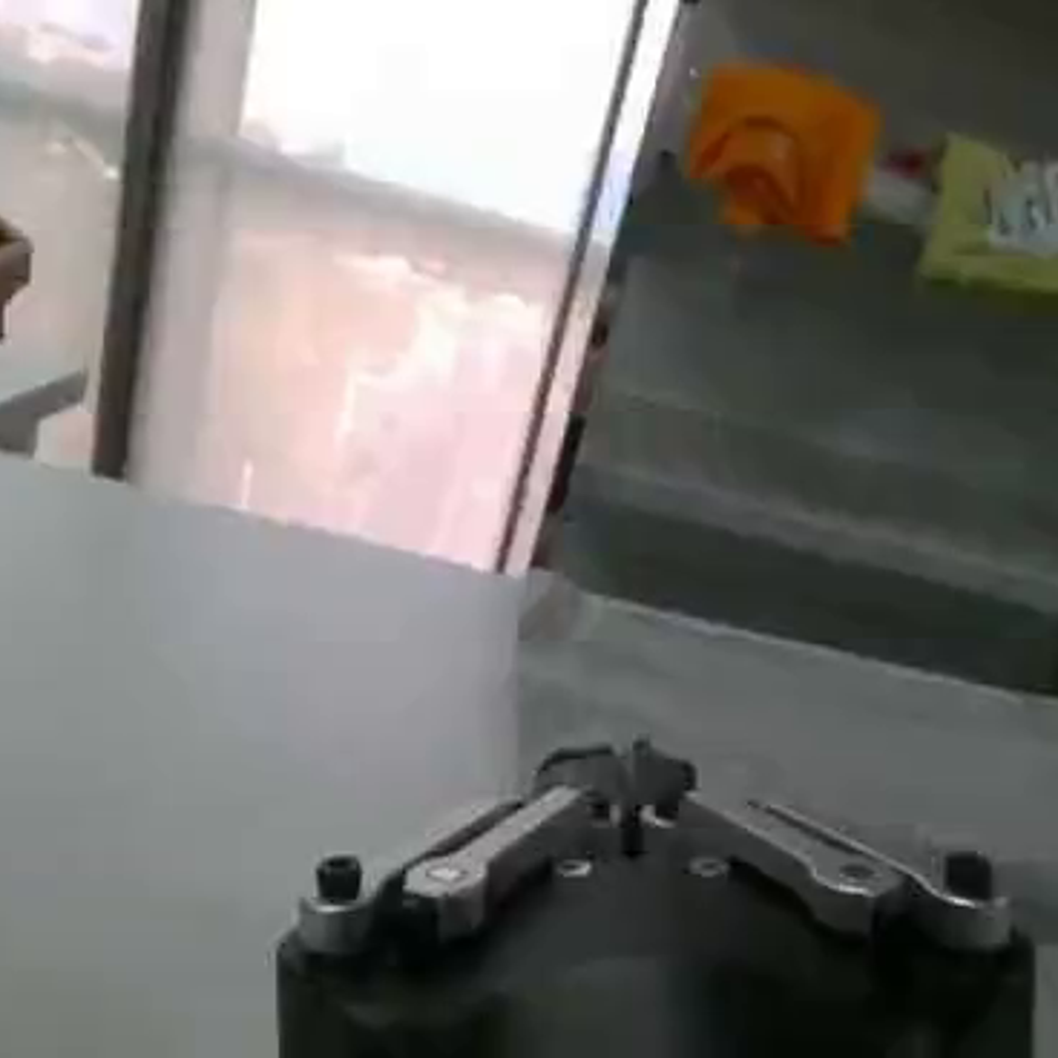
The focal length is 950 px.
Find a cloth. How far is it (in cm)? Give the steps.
Pixel: (783, 133)
Edge pixels: (693, 131), (866, 174)
Span in the image = √((866 - 693)² + (174 - 131)²) = 178 px
Physical span ≈ 17.9 cm
Depth = focal length · physical span / span in the image = 950 · 17.9 / 178 = 95.5 cm
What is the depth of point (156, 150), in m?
1.492
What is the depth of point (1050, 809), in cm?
41.4
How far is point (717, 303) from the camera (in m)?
1.357
